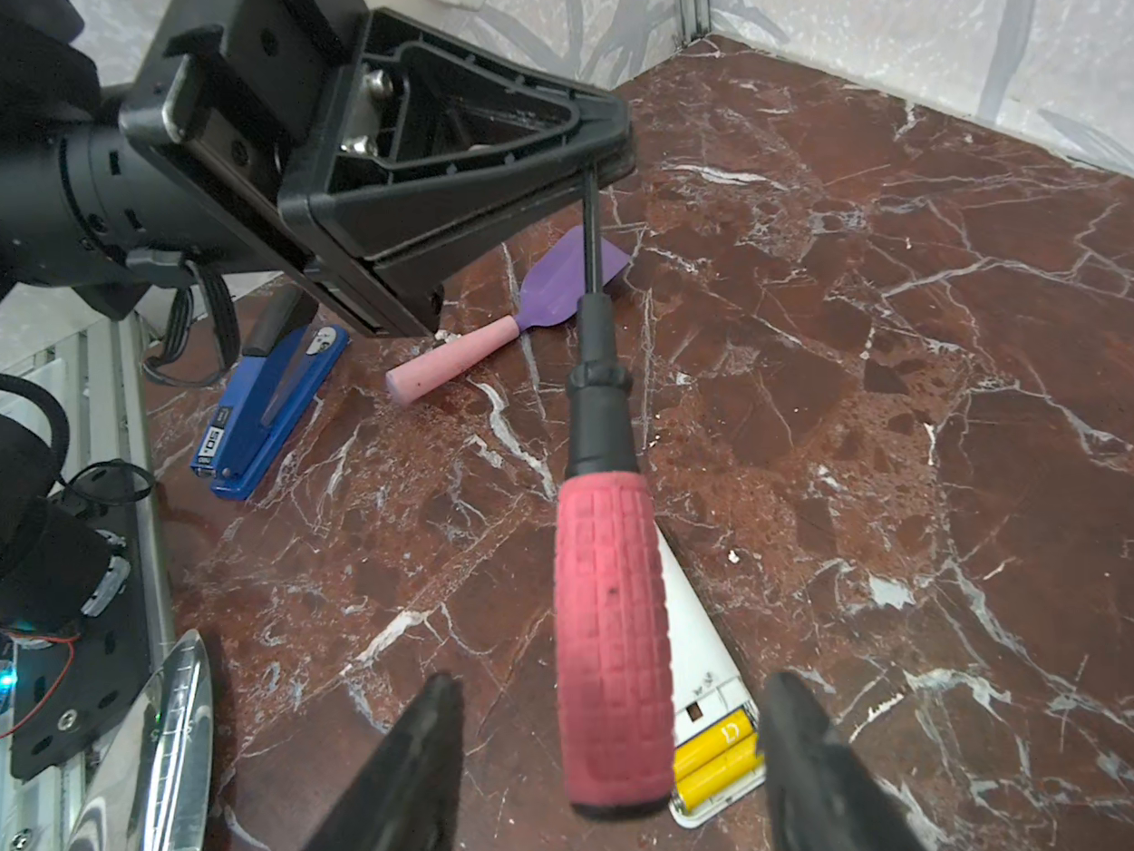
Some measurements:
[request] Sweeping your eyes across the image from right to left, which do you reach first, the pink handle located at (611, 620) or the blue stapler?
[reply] The pink handle
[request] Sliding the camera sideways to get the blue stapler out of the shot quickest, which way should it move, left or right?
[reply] Right
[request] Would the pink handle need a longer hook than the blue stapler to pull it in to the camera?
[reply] No
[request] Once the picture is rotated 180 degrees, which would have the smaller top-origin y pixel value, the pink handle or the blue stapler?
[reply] The pink handle
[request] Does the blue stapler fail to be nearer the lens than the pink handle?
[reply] Yes
